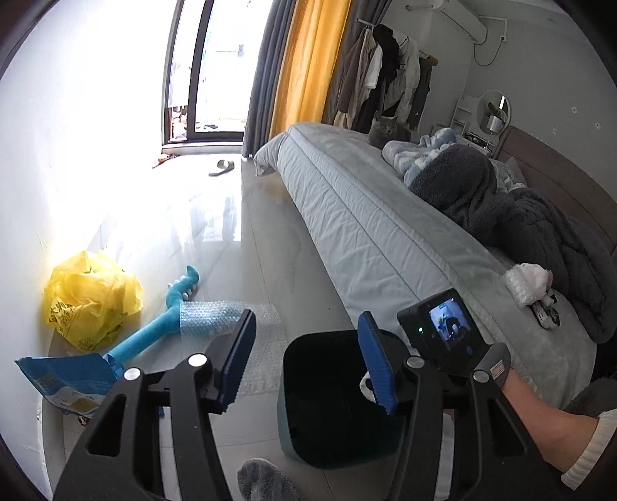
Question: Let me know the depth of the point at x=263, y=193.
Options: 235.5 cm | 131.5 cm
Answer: 131.5 cm

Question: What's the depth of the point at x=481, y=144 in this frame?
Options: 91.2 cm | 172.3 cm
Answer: 172.3 cm

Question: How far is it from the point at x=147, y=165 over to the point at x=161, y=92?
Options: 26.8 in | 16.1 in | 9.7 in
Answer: 26.8 in

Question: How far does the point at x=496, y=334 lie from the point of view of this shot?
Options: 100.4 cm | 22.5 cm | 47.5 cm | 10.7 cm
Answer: 22.5 cm

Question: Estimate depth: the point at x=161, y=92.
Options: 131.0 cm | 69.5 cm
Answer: 131.0 cm

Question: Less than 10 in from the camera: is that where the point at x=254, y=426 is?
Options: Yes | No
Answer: No

